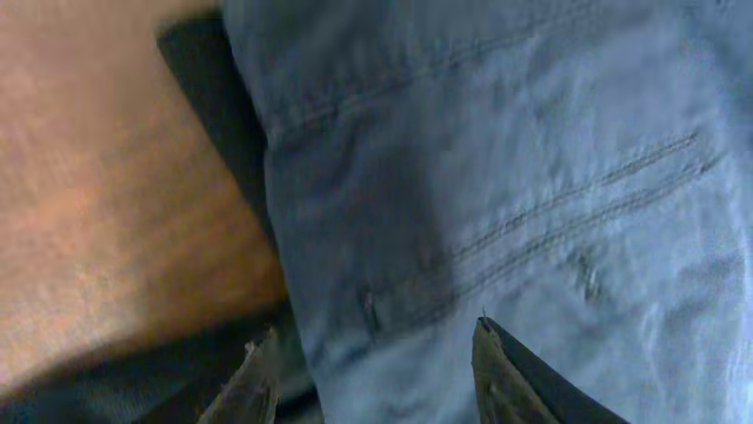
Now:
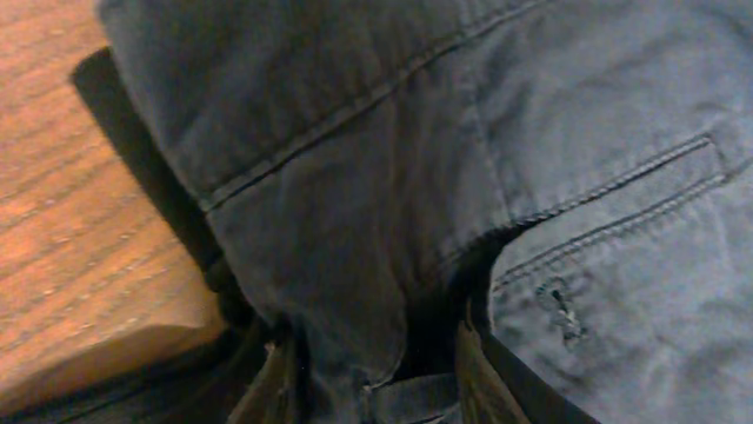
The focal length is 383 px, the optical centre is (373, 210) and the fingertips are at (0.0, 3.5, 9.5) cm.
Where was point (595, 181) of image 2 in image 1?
[616, 163]
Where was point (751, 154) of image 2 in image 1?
[718, 153]
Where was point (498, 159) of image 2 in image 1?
[544, 137]
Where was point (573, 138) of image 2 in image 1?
[602, 125]
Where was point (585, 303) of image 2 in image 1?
[603, 270]
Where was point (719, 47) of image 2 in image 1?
[702, 63]
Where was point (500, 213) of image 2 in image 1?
[545, 183]
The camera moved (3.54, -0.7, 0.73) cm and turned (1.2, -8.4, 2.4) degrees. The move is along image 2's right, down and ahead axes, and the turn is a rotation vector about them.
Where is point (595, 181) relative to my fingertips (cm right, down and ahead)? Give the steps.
Same point in image 1: (616, 163)
Lens distortion: small
With the camera's turn undone = (616, 163) rotated by (-1.2, 8.4, -2.4) degrees = (700, 154)
Shift in x = 700 - 595 = 105 px
Pixels from centre = 700 - 373 = 327 px
Depth = (focal length * move right - pixels from centre * move ahead) / shift = (383 * 3.54 - 327 * 0.73) / 105 = (1355.82 - 238.71) / 105 = 1117.11 / 105 = 10.6 cm
Right of the camera = (x - centre x) * depth / focal length = (595 - 373) * 10.6 / 383 = 6.1 cm
Down from the camera = (y - centre y) * depth / focal length = (181 - 210) * 10.6 / 383 = -0.8 cm
Offset = (right, down, depth) - fingertips = (6.1, -0.8, 10.6) - (0.0, 3.5, 9.5) = (6.1, -4.3, 1.1) cm
Between the fingers? no
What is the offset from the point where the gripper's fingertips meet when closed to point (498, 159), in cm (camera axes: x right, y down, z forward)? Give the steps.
Same point in image 1: (544, 137)
Lens distortion: small
With the camera's turn undone = (544, 137) rotated by (-1.2, 8.4, -2.4) degrees = (612, 131)
Shift in x = 612 - 498 = 114 px
Pixels from centre = 612 - 373 = 239 px
Depth = (focal length * move right - pixels from centre * move ahead) / shift = (383 * 3.54 - 239 * 0.73) / 114 = (1355.82 - 174.47) / 114 = 1181.35 / 114 = 10.4 cm
Right of the camera = (x - centre x) * depth / focal length = (498 - 373) * 10.4 / 383 = 3.4 cm
Down from the camera = (y - centre y) * depth / focal length = (159 - 210) * 10.4 / 383 = -1.4 cm
Offset = (right, down, depth) - fingertips = (3.4, -1.4, 10.4) - (0.0, 3.5, 9.5) = (3.4, -4.9, 0.9) cm
Between the fingers? no
